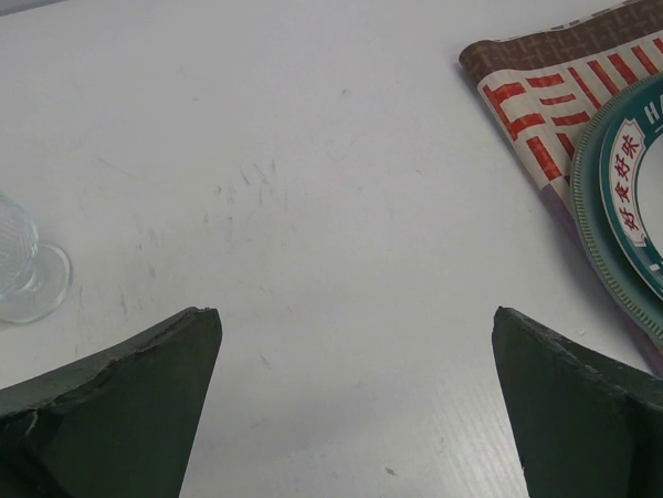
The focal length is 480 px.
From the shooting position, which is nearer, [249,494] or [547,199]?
[249,494]

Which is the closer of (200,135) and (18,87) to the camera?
(200,135)

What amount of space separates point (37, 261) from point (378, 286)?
21.8 cm

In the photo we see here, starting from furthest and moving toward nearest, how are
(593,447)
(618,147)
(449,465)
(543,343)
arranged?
(618,147) > (449,465) > (543,343) > (593,447)

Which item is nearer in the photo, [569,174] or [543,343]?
[543,343]

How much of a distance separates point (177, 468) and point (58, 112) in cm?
34.0

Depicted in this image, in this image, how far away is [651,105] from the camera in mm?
288

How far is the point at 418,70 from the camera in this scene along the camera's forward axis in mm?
356

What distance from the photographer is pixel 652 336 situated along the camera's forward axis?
0.238 metres

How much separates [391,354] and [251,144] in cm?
17.6

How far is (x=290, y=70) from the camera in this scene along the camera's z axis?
0.367 m

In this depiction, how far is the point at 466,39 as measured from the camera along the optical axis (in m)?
0.364

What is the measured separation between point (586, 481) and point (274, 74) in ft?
1.125

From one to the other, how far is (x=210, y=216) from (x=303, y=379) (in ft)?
0.408

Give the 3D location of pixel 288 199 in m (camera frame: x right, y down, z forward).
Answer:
(-0.028, -0.032, 0.320)

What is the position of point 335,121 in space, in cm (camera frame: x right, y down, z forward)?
(0.3, -9.0, 34.3)

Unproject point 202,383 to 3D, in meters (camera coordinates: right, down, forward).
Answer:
(-0.037, 0.039, 0.140)

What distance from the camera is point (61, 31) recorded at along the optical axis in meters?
0.409

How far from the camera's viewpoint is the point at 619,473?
0.244 ft

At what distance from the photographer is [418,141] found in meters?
0.330

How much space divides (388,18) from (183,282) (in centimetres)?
25.7

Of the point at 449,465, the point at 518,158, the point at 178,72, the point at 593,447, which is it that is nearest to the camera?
the point at 593,447

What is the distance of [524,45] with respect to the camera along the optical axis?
1.131 ft
